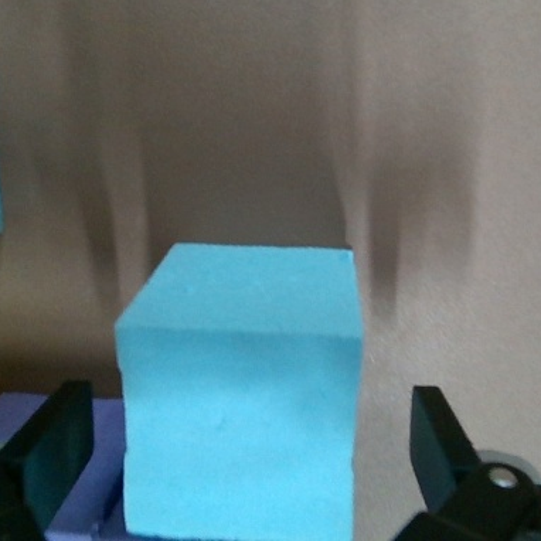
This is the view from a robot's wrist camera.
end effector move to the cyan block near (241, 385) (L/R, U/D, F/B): 0.0 cm left, 2.5 cm up and 3.8 cm back
